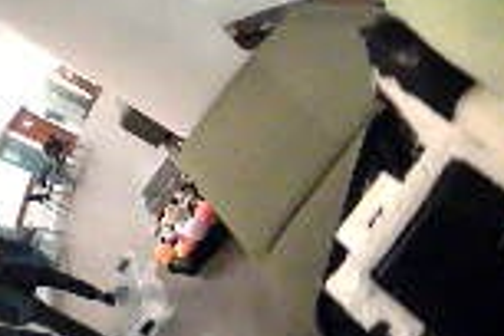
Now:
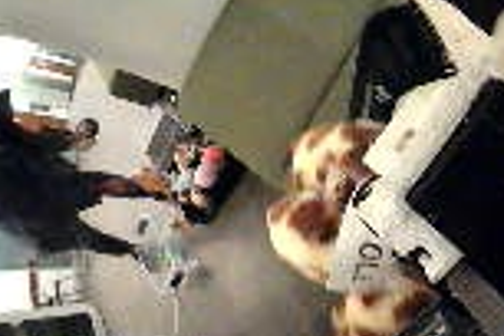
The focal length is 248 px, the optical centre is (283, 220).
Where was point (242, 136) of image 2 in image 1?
[235, 198]
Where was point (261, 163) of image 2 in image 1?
[249, 231]
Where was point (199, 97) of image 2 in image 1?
[201, 150]
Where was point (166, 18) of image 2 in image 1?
[185, 65]
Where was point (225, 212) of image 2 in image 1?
[209, 268]
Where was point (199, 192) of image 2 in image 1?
[185, 243]
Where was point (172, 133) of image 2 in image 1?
[171, 178]
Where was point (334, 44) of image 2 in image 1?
[340, 123]
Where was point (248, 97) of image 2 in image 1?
[248, 162]
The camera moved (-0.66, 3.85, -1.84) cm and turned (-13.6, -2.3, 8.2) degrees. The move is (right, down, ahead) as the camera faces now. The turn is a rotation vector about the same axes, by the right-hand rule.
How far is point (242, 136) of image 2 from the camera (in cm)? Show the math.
Match in image 1: (235, 198)
Lens distortion: small
Corrected for the turn = (235, 198) rotated by (13.6, 2.3, -8.2) degrees = (236, 144)
Disparity in y = 144 − 136 = 8 px, too small to triangulate
Depth ≈ 59.5 cm
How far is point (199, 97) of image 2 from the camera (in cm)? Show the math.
Match in image 1: (201, 150)
Lens distortion: too large to triangulate
Depth ≈ 71.1 cm
